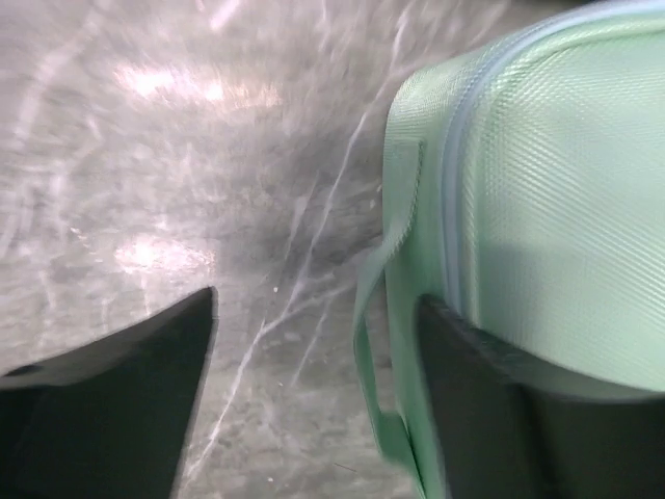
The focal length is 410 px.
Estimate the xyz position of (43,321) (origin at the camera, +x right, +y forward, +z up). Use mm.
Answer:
(-148, 207, -36)

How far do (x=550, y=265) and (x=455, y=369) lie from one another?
5.1 cm

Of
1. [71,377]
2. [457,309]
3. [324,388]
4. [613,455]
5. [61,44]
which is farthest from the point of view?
[324,388]

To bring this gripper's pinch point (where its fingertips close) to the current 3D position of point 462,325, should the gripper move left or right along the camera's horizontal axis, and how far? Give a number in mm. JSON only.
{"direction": "right", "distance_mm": 41}

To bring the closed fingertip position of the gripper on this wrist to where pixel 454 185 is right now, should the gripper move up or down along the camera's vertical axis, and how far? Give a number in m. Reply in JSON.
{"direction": "up", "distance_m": 0.036}

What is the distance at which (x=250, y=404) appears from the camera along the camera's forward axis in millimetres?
233

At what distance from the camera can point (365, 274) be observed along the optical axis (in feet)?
0.70

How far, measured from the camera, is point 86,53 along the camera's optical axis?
0.18m

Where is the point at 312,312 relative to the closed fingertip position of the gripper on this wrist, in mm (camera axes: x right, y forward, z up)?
(-4, 72, -15)

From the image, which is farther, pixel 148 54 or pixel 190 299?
pixel 148 54

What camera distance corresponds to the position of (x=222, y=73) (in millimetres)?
184

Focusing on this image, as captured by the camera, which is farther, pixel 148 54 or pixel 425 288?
pixel 148 54

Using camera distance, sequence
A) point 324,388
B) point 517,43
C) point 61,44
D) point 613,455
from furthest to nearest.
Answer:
point 324,388 → point 61,44 → point 517,43 → point 613,455

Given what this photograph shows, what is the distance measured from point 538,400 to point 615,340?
96 millimetres

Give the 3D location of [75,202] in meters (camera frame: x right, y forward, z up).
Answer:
(-0.123, 0.193, 0.024)

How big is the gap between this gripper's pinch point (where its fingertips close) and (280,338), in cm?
8.3

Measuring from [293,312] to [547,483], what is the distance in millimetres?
166

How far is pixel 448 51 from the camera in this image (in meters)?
0.19

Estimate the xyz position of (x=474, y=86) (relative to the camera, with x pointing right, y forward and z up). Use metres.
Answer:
(0.038, 0.108, 0.044)

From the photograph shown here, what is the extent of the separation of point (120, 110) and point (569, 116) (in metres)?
0.18

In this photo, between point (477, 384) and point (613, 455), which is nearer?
point (613, 455)

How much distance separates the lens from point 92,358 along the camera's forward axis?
85mm

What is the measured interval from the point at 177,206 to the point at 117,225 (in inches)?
1.20

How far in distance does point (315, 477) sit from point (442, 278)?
0.603 ft

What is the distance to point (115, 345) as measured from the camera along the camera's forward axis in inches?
3.62

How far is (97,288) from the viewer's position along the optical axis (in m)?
0.21

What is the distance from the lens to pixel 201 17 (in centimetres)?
17.8
